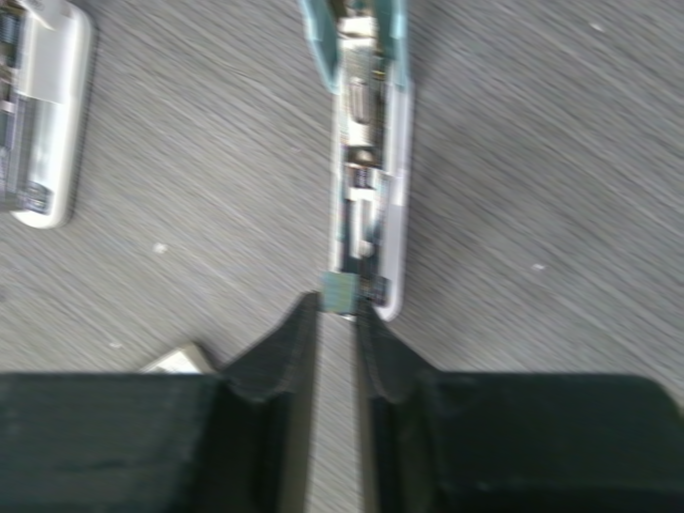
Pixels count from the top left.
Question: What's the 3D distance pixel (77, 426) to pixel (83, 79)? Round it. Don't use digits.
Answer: twenty-one centimetres

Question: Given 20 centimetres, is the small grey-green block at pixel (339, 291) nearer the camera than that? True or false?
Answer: true

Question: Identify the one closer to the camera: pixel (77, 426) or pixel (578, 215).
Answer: pixel (77, 426)

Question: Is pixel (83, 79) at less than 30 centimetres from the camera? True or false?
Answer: true

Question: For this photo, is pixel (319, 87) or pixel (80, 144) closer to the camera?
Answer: pixel (319, 87)

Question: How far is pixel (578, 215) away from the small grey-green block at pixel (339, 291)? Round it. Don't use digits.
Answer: ten centimetres

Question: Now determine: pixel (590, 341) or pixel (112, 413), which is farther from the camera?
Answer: pixel (590, 341)

